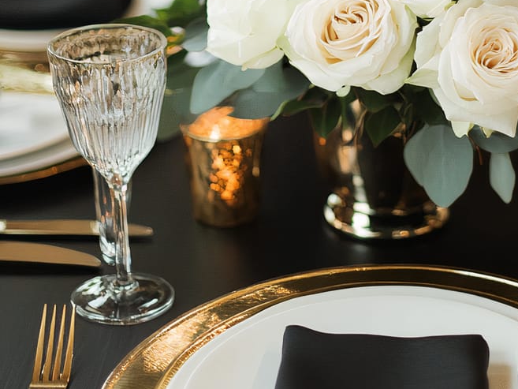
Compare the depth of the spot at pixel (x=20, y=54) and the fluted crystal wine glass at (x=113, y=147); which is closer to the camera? The fluted crystal wine glass at (x=113, y=147).
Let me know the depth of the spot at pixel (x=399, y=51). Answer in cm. ~126.2 centimeters.
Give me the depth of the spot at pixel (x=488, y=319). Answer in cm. ~127.2 centimeters.
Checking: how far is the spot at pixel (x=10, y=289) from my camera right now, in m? ~1.395 meters.
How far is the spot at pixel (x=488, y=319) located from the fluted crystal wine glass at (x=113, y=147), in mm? ~265 millimeters.
